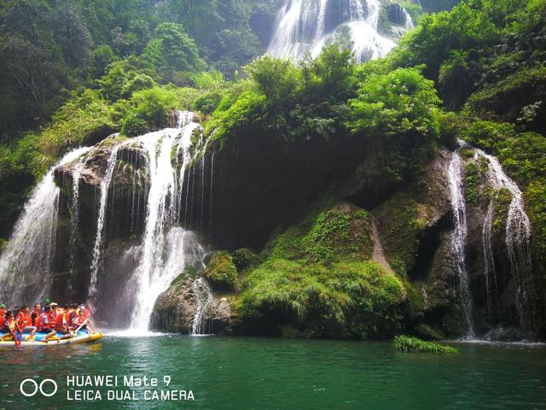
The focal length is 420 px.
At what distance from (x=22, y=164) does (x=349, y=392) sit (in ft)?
74.6

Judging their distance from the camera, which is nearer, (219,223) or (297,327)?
(297,327)

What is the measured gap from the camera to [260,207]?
19422 mm

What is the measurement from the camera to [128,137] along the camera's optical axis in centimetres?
2114

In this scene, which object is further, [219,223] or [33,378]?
[219,223]

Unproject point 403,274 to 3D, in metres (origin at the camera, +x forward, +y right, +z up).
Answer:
(13.52, 4.25, -2.26)

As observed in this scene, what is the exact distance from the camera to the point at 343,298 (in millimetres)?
12578

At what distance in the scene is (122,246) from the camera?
58.9 feet

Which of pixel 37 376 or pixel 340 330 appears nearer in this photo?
pixel 37 376

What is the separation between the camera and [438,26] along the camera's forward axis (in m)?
19.6

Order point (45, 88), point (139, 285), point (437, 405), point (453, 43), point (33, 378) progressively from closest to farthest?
1. point (437, 405)
2. point (33, 378)
3. point (139, 285)
4. point (453, 43)
5. point (45, 88)

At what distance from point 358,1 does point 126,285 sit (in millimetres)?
32871

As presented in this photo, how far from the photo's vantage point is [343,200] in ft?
53.0

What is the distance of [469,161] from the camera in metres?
15.1

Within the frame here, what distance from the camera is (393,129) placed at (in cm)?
1552

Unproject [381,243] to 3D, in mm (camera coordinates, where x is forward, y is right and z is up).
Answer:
(14609, 3816, -1332)

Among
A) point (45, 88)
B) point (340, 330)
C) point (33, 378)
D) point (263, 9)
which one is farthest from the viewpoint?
point (263, 9)

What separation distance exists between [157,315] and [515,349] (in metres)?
11.1

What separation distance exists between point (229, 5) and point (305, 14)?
408 inches

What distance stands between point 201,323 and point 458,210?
31.0ft

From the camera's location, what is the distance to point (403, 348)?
10.1 m

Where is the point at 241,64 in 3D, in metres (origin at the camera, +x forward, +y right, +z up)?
(42.66, -3.28, 14.37)

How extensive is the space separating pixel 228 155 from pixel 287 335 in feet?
27.9
